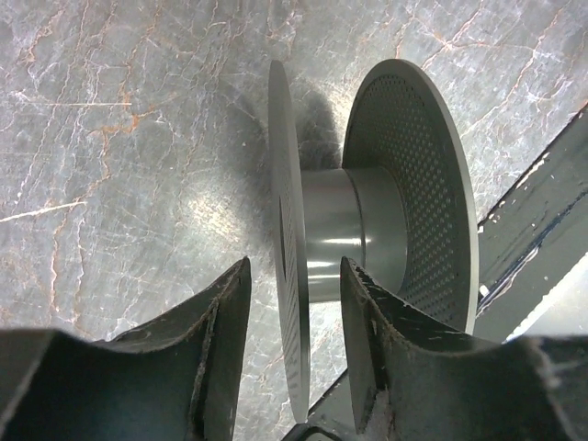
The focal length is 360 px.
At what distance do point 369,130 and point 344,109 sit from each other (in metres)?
0.089

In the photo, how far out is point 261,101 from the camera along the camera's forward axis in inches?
11.54

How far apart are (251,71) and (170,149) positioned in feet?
0.298

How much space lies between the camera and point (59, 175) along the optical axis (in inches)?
11.31

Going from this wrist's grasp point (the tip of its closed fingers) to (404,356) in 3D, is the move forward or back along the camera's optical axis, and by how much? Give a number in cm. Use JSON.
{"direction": "back", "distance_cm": 8.8}

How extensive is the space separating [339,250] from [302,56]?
7.18 inches

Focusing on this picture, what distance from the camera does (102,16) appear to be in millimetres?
264

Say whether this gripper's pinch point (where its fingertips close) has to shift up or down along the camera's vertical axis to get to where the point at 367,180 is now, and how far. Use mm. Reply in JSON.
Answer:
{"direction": "up", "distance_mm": 42}

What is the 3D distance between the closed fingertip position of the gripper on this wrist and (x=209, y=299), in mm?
55

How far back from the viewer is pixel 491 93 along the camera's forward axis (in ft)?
1.036

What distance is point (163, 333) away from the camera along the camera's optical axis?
7.6 centimetres

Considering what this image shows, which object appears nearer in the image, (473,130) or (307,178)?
(307,178)

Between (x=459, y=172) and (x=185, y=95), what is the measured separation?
0.228 m

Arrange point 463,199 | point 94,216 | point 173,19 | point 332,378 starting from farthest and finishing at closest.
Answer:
point 332,378
point 94,216
point 173,19
point 463,199

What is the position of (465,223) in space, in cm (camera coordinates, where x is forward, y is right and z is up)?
(13.4, 6.2, -0.1)

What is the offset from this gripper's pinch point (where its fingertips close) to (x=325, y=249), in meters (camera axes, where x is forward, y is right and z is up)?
(0.034, 0.016, 0.005)

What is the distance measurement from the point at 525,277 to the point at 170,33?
395 mm

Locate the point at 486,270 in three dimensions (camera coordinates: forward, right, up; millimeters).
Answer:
(358, 187, -49)

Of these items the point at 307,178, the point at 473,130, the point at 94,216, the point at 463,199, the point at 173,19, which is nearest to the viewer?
the point at 463,199

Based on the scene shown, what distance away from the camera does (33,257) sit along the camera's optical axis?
0.987 ft

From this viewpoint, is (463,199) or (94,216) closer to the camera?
(463,199)

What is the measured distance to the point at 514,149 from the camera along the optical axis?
0.332m

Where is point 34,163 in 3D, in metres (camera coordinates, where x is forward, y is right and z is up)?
(0.283, -0.211, 0.046)

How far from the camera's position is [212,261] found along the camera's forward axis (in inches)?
12.67

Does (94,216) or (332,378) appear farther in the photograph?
(332,378)

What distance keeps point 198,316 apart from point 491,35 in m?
0.339

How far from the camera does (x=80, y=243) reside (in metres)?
0.303
